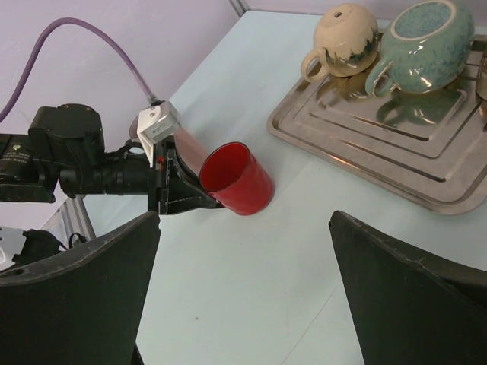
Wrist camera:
Q: Quick one: is the red mug under 100 millimeters wide? Answer yes or no.
A: yes
Q: Estimate the camera's range to the red mug. Use mm.
A: 407 millimeters
Q: how long is the red mug
Use mm.
A: 115 millimeters
Q: depth from camera for the tray
Use mm.
A: 383 millimeters
